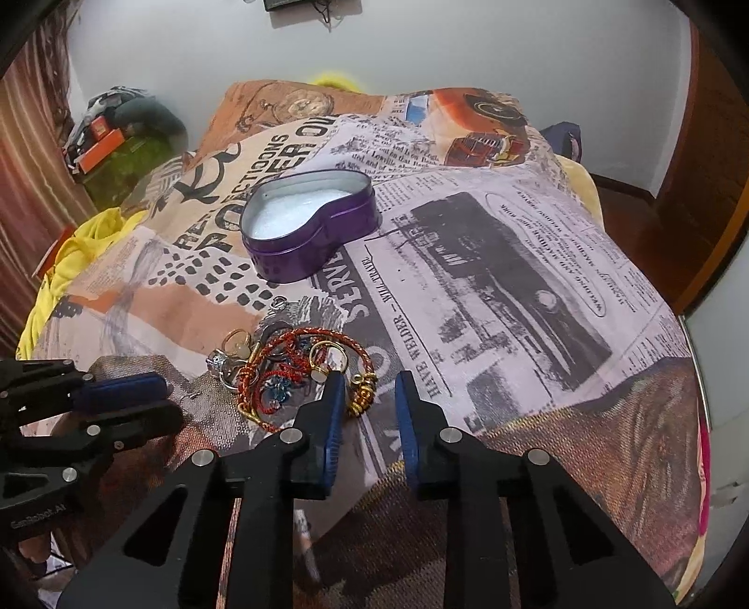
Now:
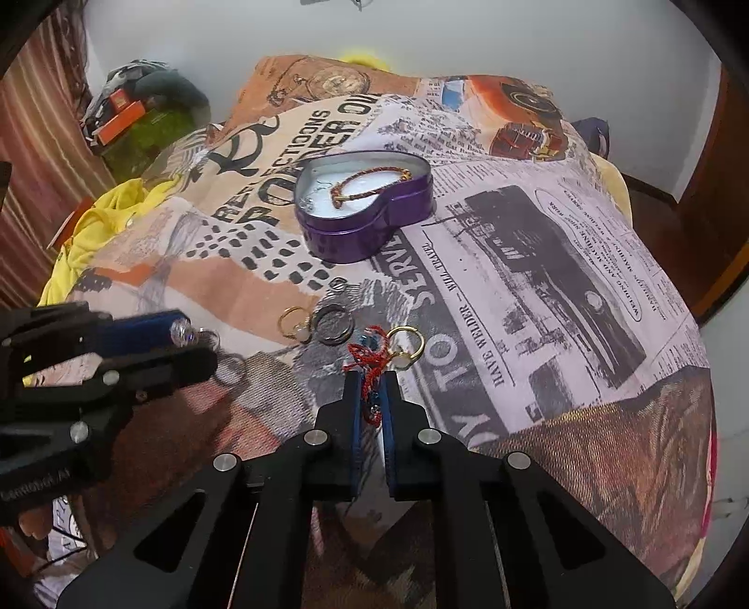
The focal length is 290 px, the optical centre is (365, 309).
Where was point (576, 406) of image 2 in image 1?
[522, 414]
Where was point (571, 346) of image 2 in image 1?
[517, 349]
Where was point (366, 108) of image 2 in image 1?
[323, 129]
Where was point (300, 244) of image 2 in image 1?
[249, 267]
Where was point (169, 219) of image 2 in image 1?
[134, 247]
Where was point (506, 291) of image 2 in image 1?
[445, 297]
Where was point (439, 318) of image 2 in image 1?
[372, 330]
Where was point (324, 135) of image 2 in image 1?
[281, 159]
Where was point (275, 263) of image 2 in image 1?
[226, 286]
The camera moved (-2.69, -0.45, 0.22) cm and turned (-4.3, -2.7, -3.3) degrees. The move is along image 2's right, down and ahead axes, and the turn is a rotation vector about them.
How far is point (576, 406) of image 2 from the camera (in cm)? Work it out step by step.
Match in image 1: (522, 414)
Lens distortion: too large to triangulate
Estimated depth ≈ 9.9 cm
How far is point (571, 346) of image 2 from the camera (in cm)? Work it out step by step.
Match in image 1: (517, 349)
Lens distortion: too large to triangulate
Estimated depth ≈ 11.7 cm
